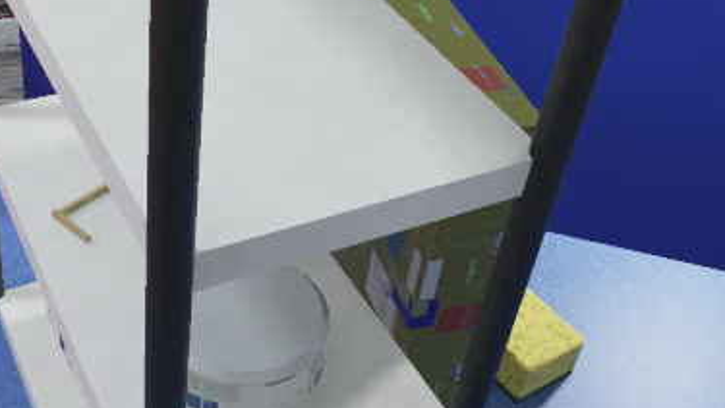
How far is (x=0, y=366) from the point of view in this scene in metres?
0.71

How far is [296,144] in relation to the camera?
377mm

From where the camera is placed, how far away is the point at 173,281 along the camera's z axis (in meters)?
0.32

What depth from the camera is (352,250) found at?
65.5 cm

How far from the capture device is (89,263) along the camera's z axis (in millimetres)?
545

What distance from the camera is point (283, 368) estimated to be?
47.0cm

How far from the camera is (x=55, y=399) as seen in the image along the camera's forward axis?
26.68 inches

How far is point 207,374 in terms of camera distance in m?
0.46

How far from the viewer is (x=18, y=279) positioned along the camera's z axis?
77.4cm
